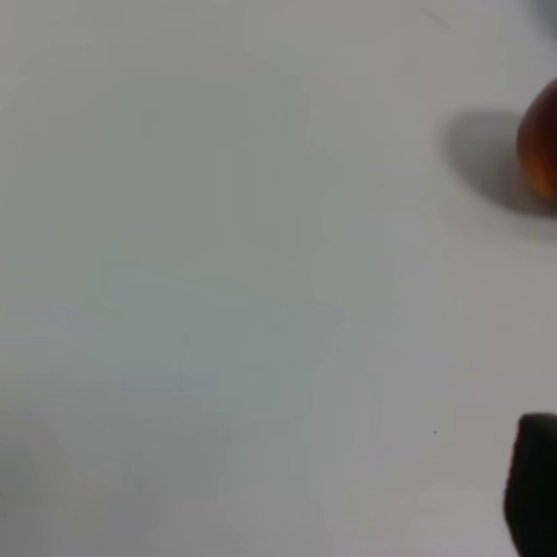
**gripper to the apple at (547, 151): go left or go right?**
right

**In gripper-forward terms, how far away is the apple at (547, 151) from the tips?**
0.286 m

